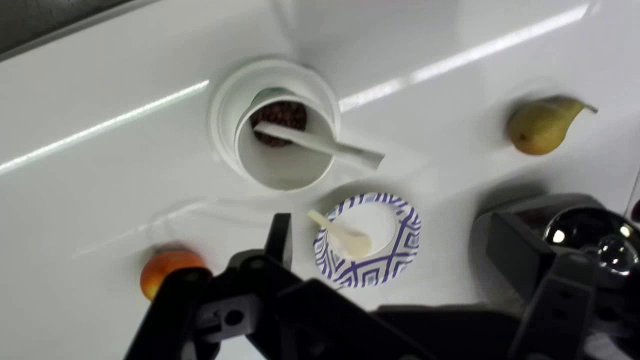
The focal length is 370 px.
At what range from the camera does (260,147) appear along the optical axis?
0.398 m

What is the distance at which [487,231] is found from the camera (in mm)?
520

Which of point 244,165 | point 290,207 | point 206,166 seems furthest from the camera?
point 290,207

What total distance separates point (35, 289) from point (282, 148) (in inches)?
14.70

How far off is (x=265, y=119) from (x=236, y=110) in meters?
0.036

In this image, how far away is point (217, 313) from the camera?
112 millimetres

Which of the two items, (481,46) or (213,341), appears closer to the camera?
(213,341)

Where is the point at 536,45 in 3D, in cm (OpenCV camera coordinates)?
(25.7, -16.4, 43.9)

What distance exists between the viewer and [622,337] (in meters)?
0.113

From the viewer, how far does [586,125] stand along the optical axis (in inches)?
19.87

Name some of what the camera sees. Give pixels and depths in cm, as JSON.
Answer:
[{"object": "pale spoon", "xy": [357, 245], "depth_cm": 51.9}, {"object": "shallow blue-patterned white bowl", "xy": [410, 235], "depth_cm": 51.1}]

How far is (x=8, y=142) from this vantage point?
38.6 centimetres

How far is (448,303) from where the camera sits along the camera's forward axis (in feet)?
2.014

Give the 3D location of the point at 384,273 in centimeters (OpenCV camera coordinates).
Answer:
(9.1, 13.3, 52.9)

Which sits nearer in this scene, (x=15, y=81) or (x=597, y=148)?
(x=15, y=81)

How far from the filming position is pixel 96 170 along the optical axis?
415mm

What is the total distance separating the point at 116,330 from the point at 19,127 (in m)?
0.303

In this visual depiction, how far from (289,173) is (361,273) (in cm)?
23.1
